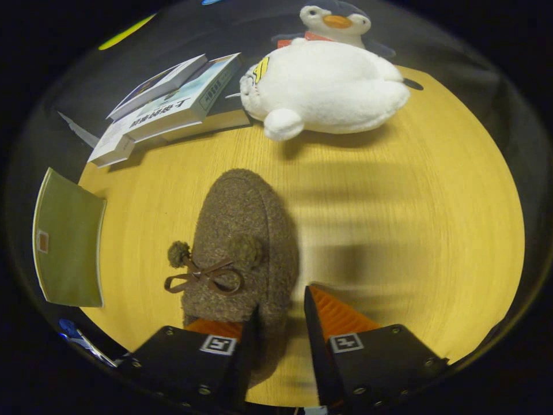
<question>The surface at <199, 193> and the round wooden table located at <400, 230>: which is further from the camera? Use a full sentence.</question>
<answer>Measured from the camera, the farther of the surface at <199, 193> and the round wooden table located at <400, 230> is the surface at <199, 193>.</answer>
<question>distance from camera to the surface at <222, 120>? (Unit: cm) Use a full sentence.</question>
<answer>The distance from the camera to the surface at <222, 120> is 22.6 centimeters.</answer>
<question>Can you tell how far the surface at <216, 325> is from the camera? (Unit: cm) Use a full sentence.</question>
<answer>In camera coordinates, the surface at <216, 325> has a depth of 8.5 centimeters.</answer>
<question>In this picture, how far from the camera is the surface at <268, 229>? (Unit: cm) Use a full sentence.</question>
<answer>From where the picture was taken, the surface at <268, 229> is about 12.8 centimeters away.</answer>
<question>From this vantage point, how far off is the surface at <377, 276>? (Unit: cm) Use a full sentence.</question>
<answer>Along the camera's viewing axis, the surface at <377, 276> is 14.5 centimeters out.</answer>
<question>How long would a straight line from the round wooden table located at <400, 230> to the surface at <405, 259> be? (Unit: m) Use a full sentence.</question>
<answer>The surface at <405, 259> lies at a distance from the round wooden table located at <400, 230> of about 0.033 meters.</answer>
